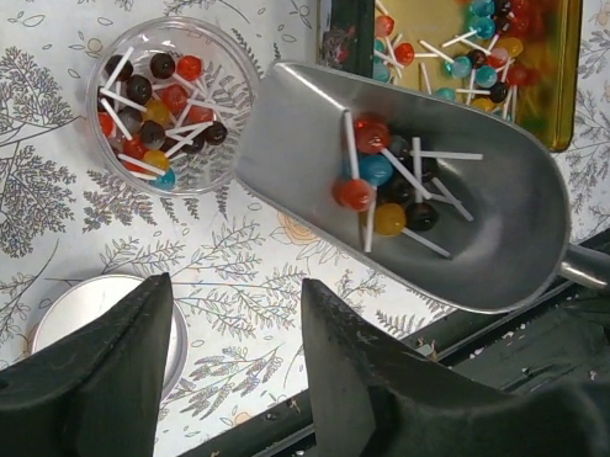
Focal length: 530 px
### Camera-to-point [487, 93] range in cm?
39.6

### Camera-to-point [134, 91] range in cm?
26.7

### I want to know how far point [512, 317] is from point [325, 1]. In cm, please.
29.3

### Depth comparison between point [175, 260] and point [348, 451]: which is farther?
point [175, 260]

